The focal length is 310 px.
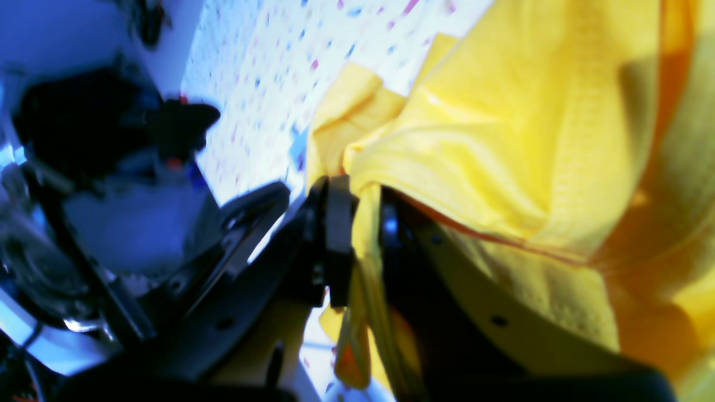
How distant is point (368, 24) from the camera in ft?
0.87
